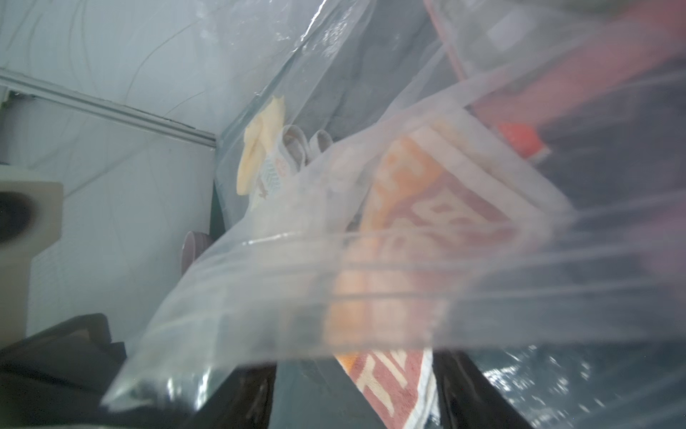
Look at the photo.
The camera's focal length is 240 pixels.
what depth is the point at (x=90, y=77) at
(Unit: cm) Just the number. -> 47.4
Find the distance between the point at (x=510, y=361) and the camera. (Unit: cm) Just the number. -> 15.7
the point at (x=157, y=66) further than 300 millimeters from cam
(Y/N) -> Y
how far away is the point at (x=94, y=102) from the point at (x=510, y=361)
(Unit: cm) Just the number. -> 80.9
